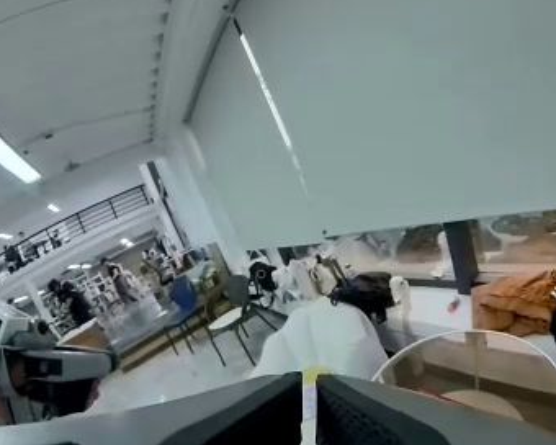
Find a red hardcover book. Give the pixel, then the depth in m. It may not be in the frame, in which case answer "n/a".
n/a
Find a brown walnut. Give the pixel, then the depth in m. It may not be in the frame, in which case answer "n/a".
n/a
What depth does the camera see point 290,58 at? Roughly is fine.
1.2 meters
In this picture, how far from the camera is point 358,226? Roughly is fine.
1.3 meters
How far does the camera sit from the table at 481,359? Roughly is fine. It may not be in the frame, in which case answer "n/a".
0.6 meters
